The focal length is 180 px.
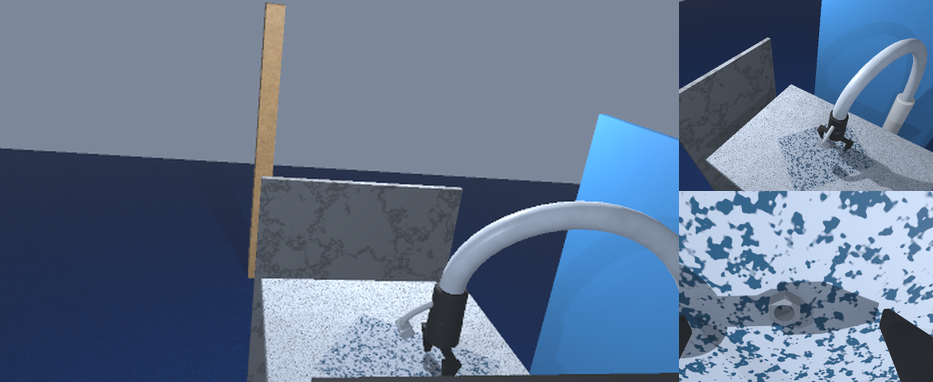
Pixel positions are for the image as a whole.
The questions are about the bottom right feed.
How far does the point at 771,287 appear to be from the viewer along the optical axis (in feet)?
0.317

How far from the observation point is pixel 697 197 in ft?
0.242

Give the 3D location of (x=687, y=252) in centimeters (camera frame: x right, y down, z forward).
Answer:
(-5.5, -1.6, 8.6)

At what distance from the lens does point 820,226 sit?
81mm

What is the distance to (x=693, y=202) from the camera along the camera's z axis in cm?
7.5

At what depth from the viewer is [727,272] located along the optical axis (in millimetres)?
92

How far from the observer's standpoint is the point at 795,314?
3.76 inches

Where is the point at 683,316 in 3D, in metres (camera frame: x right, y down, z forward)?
(-0.065, 0.016, 0.098)

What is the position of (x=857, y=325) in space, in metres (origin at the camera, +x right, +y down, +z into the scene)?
(0.031, 0.024, 0.112)

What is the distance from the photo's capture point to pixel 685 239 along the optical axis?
8.2 centimetres

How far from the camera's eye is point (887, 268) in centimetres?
9.2

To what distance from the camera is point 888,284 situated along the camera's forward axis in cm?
9.7

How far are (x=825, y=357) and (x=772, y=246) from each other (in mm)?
85

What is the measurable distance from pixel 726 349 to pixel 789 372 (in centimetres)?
4.9
